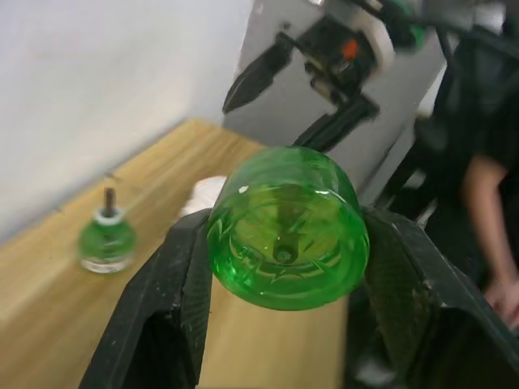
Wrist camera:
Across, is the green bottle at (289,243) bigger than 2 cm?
yes

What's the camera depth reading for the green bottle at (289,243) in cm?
About 9.2 cm from the camera.

